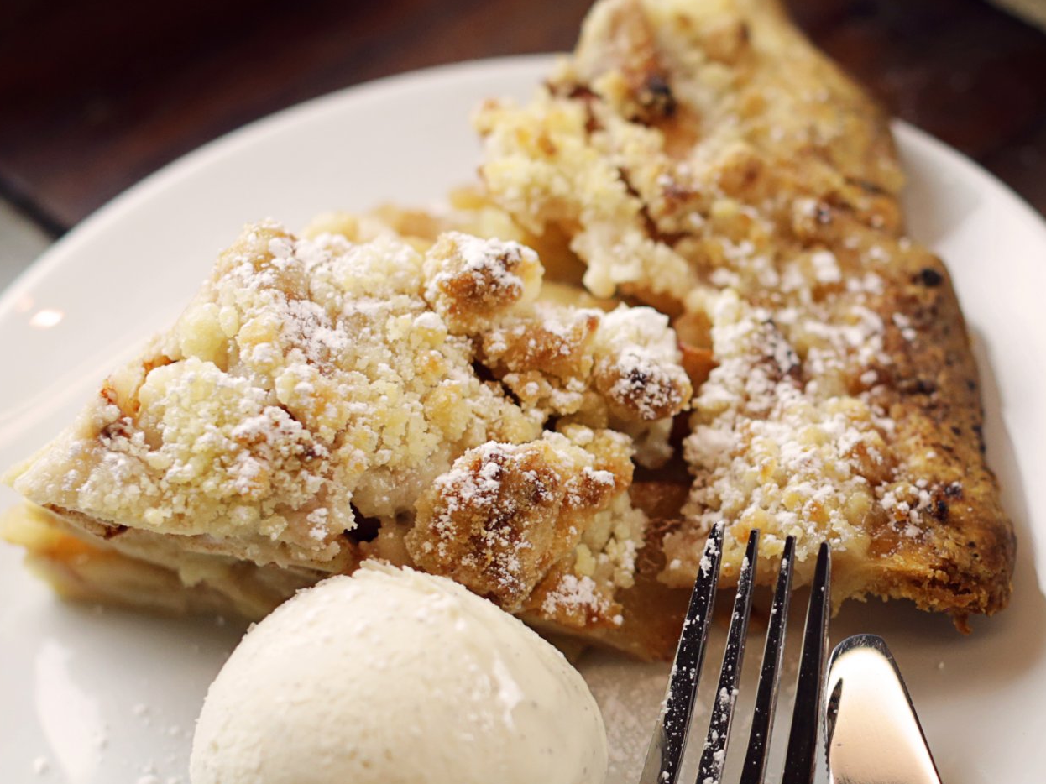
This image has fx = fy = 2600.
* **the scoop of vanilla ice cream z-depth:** 14.5 inches
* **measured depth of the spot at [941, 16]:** 20.4 inches
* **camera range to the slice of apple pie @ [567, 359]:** 16.2 inches
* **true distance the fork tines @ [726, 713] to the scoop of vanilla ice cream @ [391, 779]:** 2.1 inches
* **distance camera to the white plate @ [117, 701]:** 16.5 inches
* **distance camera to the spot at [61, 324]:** 18.2 inches
